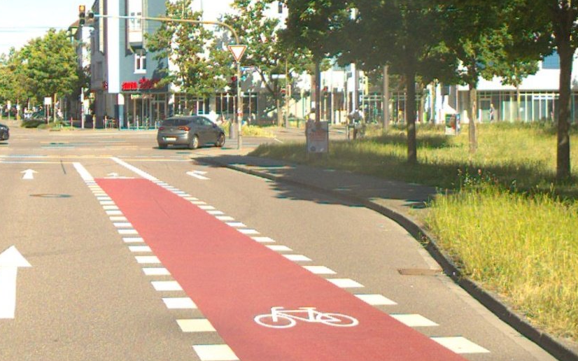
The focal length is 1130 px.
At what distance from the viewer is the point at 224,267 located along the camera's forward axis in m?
12.2

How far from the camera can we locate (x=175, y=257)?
13.0 meters

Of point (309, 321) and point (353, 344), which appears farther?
point (309, 321)

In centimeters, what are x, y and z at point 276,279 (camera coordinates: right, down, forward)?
(-13, 93, 1129)

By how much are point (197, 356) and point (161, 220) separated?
10113 mm

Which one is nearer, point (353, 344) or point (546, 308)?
point (353, 344)

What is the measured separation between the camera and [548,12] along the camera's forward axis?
2158 centimetres

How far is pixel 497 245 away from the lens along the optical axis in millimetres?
11028

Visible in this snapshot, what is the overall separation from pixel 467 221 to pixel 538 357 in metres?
5.40

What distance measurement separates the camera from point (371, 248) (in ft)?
46.9

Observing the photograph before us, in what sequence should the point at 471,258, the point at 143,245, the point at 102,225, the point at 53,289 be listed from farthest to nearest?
the point at 102,225, the point at 143,245, the point at 471,258, the point at 53,289

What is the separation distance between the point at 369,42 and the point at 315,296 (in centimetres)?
1885

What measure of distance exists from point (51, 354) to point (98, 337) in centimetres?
63

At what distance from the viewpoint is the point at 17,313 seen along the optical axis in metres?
9.11

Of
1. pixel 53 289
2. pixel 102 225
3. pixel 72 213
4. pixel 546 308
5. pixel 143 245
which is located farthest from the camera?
pixel 72 213

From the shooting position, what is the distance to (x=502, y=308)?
9.53 metres

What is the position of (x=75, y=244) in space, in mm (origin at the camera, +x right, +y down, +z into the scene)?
(-2713, 778, 14245)

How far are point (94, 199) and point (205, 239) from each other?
7.51 m

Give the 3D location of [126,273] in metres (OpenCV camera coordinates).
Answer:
(-1.71, 0.93, 11.85)

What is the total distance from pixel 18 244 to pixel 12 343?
640cm

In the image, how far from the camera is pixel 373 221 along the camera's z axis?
59.4ft

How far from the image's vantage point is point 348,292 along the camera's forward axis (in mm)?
10427
